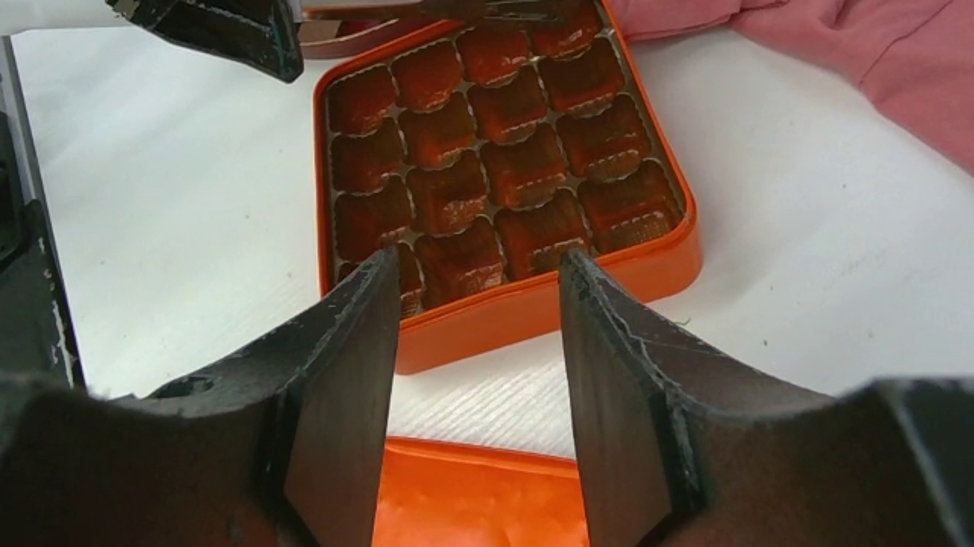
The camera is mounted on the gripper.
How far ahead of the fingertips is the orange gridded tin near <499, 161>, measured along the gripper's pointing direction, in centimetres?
~15 cm
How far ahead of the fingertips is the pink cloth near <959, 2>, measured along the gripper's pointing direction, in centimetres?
~21 cm
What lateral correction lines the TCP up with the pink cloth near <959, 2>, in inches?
right 10 in
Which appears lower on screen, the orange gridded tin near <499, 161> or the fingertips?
the fingertips
